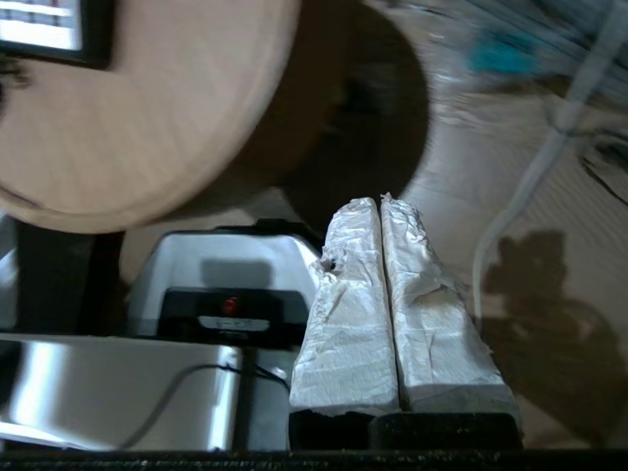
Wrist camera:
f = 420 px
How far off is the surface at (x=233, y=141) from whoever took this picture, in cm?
31.6
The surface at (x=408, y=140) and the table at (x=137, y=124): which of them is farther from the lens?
surface at (x=408, y=140)
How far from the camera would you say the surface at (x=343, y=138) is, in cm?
88.2
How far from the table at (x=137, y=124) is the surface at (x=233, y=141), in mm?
89
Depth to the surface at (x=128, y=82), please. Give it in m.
0.343
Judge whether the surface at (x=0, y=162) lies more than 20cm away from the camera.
Yep
